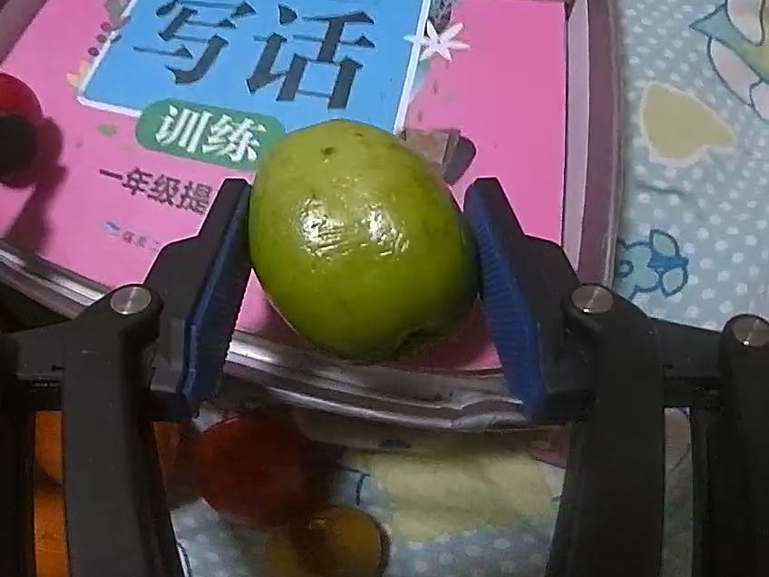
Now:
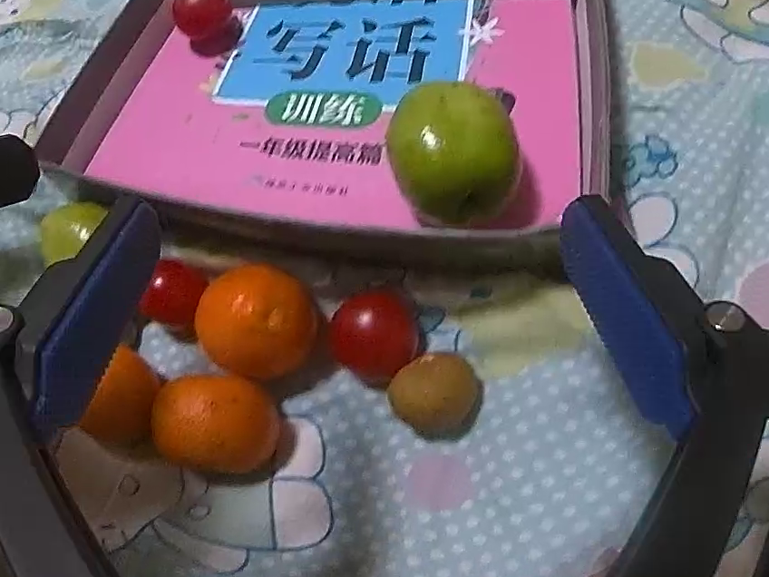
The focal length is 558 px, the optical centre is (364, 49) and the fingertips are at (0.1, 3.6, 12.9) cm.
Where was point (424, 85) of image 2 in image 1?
[333, 121]
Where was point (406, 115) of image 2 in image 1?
[285, 172]
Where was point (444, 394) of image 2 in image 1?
[333, 571]
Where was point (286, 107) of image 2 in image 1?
[162, 123]
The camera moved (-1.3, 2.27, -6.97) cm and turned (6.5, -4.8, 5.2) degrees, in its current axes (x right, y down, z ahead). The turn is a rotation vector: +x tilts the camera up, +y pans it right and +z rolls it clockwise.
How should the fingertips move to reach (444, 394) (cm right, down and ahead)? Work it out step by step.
Same point in image 1: (333, 571)
Lens distortion: too large to triangulate
Depth by eye ≈ 13.7 cm
Right of the camera ≈ 2.3 cm
Down from the camera ≈ 9.9 cm
From the fingertips = (right, down, depth) − fingertips = (2.3, 9.9, 13.7) − (0.1, 3.6, 12.9) = (2.2, 6.3, 0.8) cm
Is that point where the fingertips would close? no
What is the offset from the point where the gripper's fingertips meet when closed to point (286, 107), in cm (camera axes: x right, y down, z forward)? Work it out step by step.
Same point in image 1: (162, 123)
Lens distortion: small
Without the rotation = (162, 123) rotated by (-6.5, 4.8, -5.2) degrees = (220, 202)
Disparity in y = 202 − 107 = 95 px
Pixels from centre = 202 − 49 = 153 px
Depth = (focal length × move down − pixels from centre × move ahead) ÷ disparity = (558 × 2.27 − 153 × (-6.97)) ÷ 95 = (1266.66 − (-1066.41)) ÷ 95 = 2333.07 ÷ 95 = 24.6 cm
Right of the camera = (x − centre x) × depth ÷ focal length = (286 − 364) × 24.6 ÷ 558 = -3.4 cm
Down from the camera = (y − centre y) × depth ÷ focal length = (107 − 49) × 24.6 ÷ 558 = 2.6 cm
From the fingertips = (right, down, depth) − fingertips = (-3.4, 2.6, 24.6) − (0.1, 3.6, 12.9) = (-3.5, -1.0, 11.7) cm
Is that point where the fingertips would close? no
